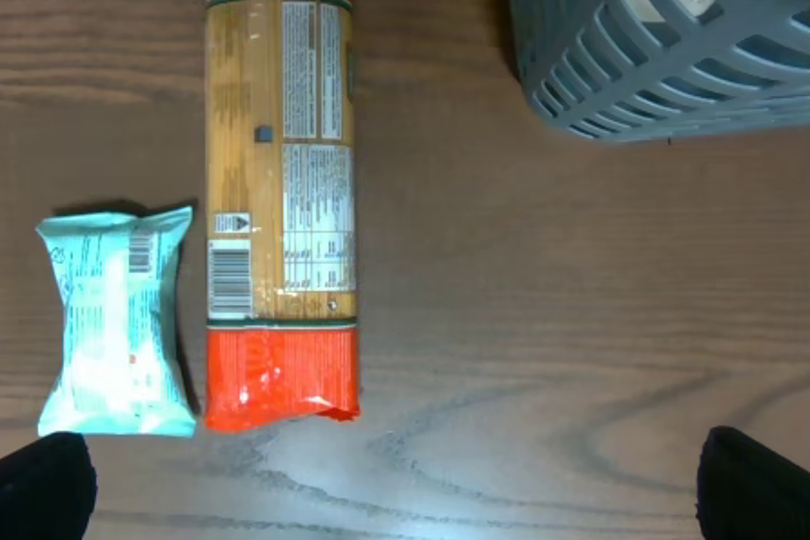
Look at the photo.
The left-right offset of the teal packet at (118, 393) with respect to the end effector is 13.6 cm left.
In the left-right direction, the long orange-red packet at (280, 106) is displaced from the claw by 4.9 cm left.
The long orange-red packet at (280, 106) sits 31.8 cm from the camera.
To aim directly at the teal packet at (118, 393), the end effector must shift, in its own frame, down.
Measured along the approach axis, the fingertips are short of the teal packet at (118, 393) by 18.3 cm.
